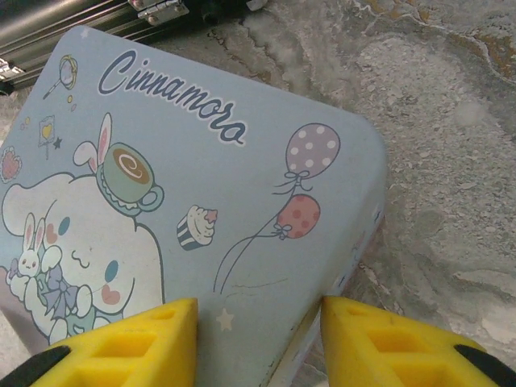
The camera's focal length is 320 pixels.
If the metal latch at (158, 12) is the reference, is the pastel tin at (165, 176) closer to the camera or farther away?

closer

Please indicate whether the robot's gripper is to the left or right of the pastel tin at (165, 176) in the image.

right

Assume the gripper stays where it is. Does the metal latch need to move right to align with it?

Yep

To bring the metal latch over to the pastel tin at (165, 176), does the robot need to move it down or up in the image?

down

